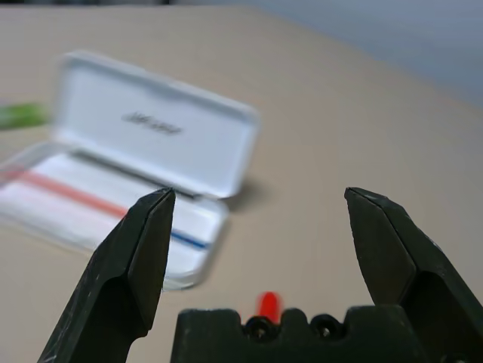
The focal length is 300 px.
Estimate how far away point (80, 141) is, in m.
0.296
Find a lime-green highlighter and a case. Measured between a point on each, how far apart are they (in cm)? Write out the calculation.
Lime-green highlighter: pixel (23, 115), depth ≈ 33.6 cm
Case: pixel (136, 131), depth ≈ 28.7 cm
Offset in the image plane ≈ 15.0 cm
Depth offset = 33.6 − 28.7 = 4.9 cm
Distance = √(offset in the image plane² + depth offset²) = √(15.0² + 4.9²) = 15.8 cm
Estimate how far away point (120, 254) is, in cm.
8.0
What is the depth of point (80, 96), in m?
0.288
